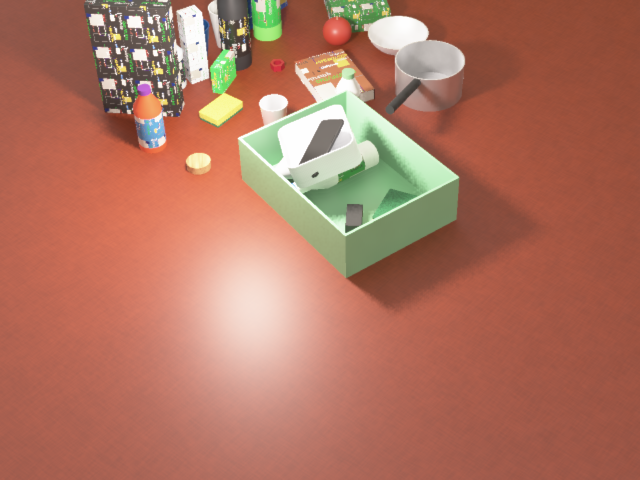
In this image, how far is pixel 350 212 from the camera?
8.180 feet

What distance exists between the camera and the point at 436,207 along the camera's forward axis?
2.436 meters

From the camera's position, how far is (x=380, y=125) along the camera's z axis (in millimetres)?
2596

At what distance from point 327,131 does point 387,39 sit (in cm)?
60.3

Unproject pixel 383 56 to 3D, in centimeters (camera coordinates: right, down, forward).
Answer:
(16.4, -47.5, 296.9)

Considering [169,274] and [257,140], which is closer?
[169,274]

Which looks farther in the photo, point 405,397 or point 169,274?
point 169,274

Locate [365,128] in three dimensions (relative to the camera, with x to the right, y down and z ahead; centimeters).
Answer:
(10.6, -25.9, 266.0)

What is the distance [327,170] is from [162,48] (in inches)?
20.81

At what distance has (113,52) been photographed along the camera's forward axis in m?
2.698

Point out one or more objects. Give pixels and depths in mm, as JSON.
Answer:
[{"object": "bin", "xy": [326, 163], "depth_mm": 2447}, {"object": "box", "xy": [135, 53], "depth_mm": 2691}]

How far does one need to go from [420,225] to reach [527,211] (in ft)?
0.844

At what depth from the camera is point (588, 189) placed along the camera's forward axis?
101.02 inches

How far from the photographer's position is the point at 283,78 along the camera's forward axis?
2.911 metres

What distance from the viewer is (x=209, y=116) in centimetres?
276.4

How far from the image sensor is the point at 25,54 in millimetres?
3023

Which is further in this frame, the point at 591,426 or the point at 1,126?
the point at 1,126

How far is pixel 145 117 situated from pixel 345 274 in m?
0.629
